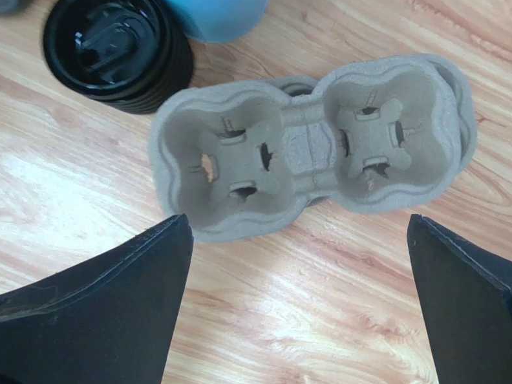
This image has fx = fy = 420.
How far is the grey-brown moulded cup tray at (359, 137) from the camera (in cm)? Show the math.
True size ≈ 25.4 cm
Edge pixels: (154, 173), (476, 123)
Size in pixels = √((476 − 154)² + (173 − 123)²) = 326 px
Distance from the camera = focal length × true size ÷ size in pixels = 420 × 25.4 ÷ 326 = 32.7 cm
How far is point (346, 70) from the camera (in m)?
0.287
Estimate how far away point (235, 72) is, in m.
0.389
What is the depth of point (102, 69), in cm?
30.4
